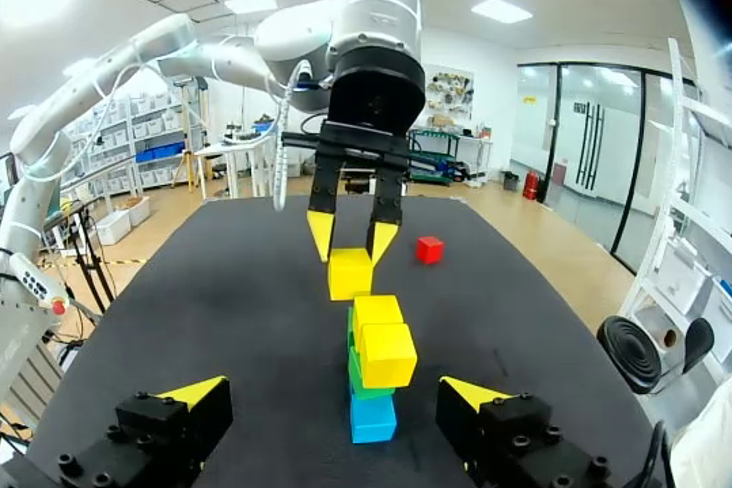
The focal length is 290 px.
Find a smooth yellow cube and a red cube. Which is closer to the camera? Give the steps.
Smooth yellow cube: at (372, 310), depth ~ 19.6 cm
Red cube: at (431, 249), depth ~ 41.6 cm
Comparison: 19.6 < 41.6
Closer to the camera: smooth yellow cube
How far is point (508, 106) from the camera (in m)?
3.672
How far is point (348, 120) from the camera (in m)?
0.208
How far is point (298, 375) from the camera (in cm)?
25.1
